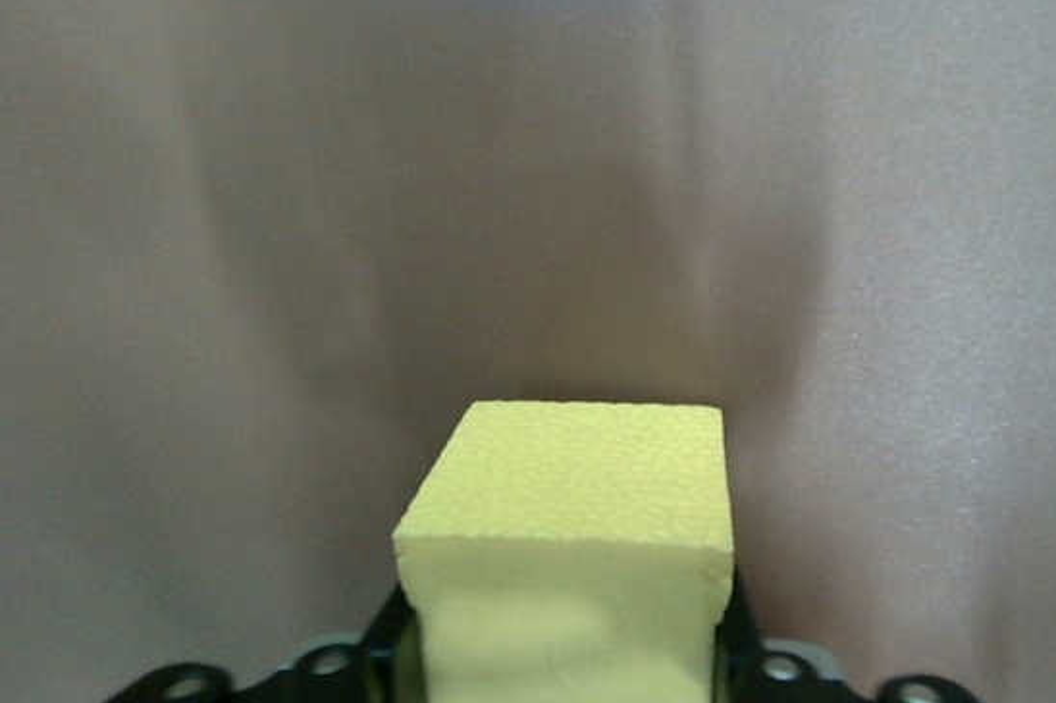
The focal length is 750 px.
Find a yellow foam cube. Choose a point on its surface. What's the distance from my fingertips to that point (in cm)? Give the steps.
Where the fingertips would meet: at (575, 623), depth ≈ 16.4 cm
Yellow foam cube: at (563, 540), depth ≈ 12.6 cm
Ahead = object depth − fingertip depth = 12.6 − 16.4 = -3.8 cm
Right of the fingertips ≈ 0.0 cm
Down from the fingertips ≈ -2.9 cm
Straight-line distance = √(ahead² + right² + down²) = √((-3.8)² + 0.0² + (-2.9)²) = 4.8 cm
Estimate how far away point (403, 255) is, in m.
0.18
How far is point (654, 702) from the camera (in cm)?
13.6
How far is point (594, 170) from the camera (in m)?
0.17
